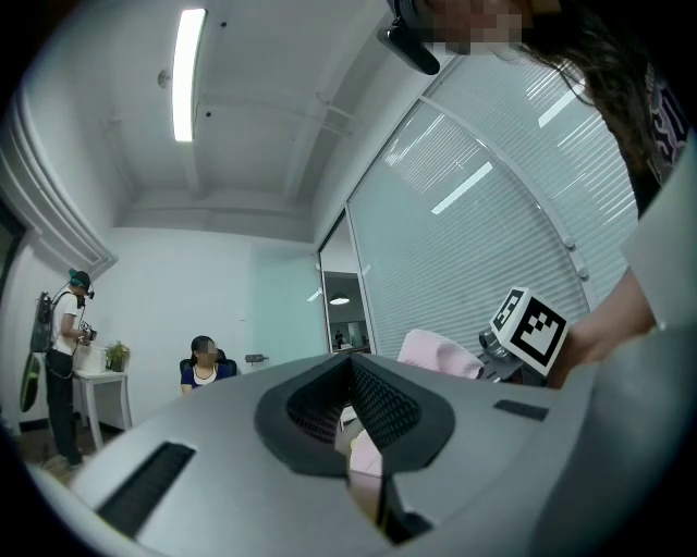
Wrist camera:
**Question:** Of pixel [424, 250] and pixel [263, 227], which one is farther from the camera?
[A] pixel [263, 227]
[B] pixel [424, 250]
**Answer:** A

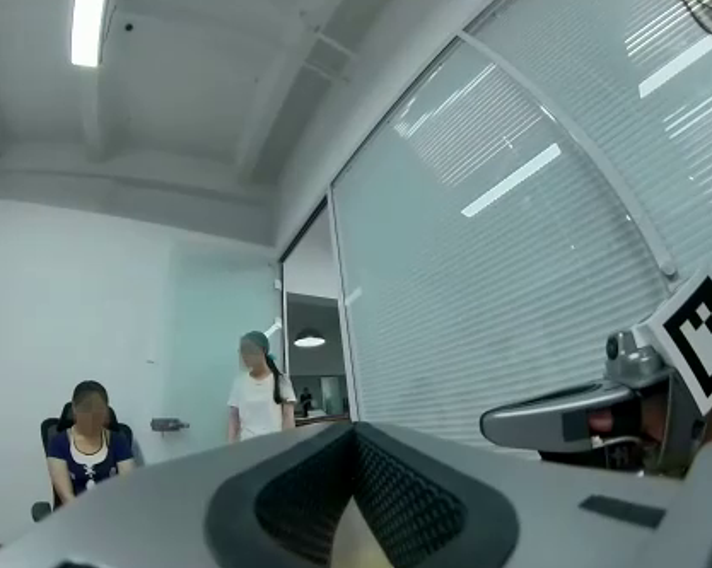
**Question:** Of pixel [306, 280] and pixel [321, 227], which one is farther from the camera?
[A] pixel [321, 227]
[B] pixel [306, 280]
**Answer:** B

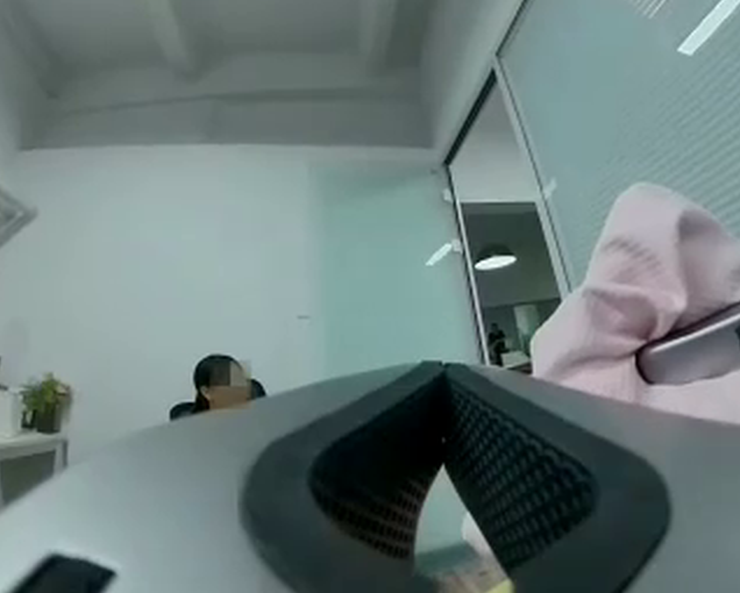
**Question:** Of pixel [734, 91] and pixel [175, 136], which one is farther from the camera?
[A] pixel [175, 136]
[B] pixel [734, 91]
**Answer:** A

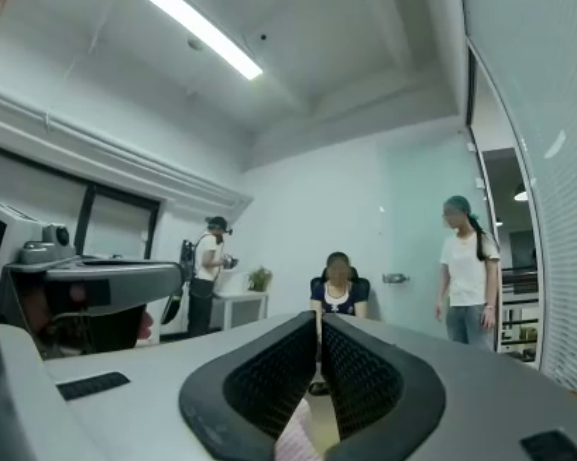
**Question:** Of pixel [422, 295] and pixel [412, 66], which one is farther from the camera?
[A] pixel [412, 66]
[B] pixel [422, 295]
**Answer:** A

